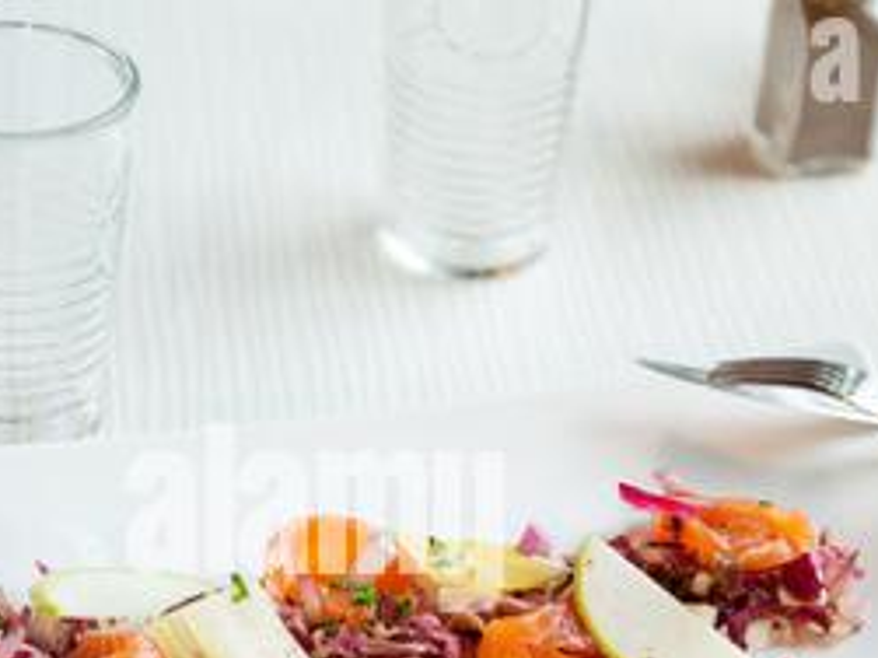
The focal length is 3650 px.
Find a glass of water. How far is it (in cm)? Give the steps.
Pixel: (12, 225)
Endpoints: (8, 22), (12, 442)
Span in the image = sqrt((12 - 8)**2 + (442 - 22)**2) = 420 px
Actual span ~ 11.6 cm
Distance = focal length * actual span / span in the image = 3650 * 11.6 / 420 = 100.8 cm
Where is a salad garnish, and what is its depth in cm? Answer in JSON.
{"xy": [330, 645], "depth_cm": 91.5}
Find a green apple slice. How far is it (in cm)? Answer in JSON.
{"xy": [662, 635], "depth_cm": 92.8}
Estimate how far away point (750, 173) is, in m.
1.196
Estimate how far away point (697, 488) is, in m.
1.000
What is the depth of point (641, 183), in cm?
118.9
